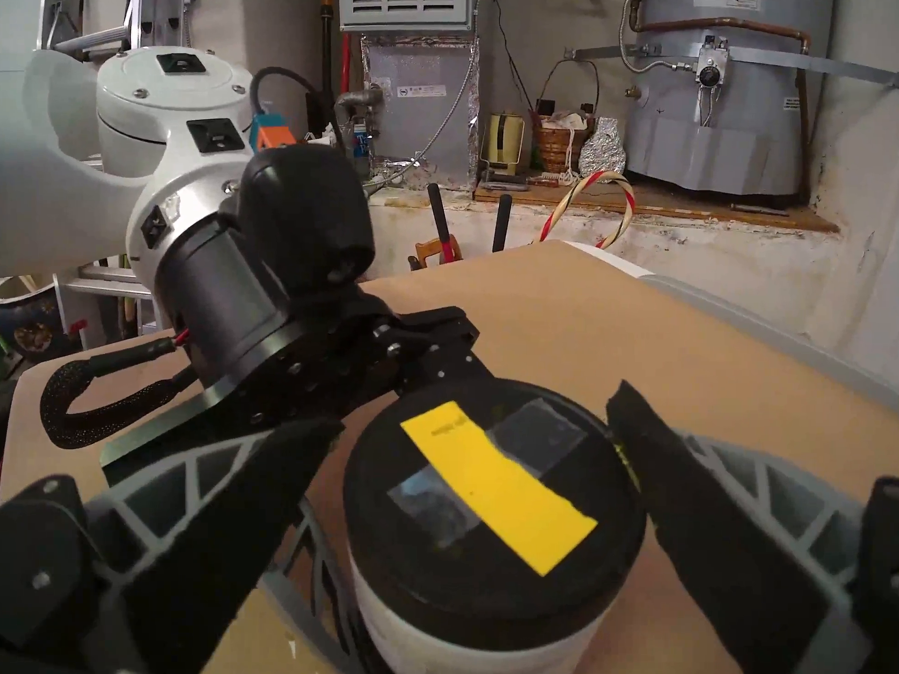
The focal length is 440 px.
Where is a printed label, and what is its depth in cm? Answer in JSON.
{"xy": [432, 88], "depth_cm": 130.9}
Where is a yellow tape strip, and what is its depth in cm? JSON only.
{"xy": [538, 524], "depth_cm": 8.9}
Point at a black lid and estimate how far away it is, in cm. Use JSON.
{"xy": [464, 590], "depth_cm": 7.7}
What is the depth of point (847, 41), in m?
1.105
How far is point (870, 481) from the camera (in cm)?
19.6
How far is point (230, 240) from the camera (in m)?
0.149
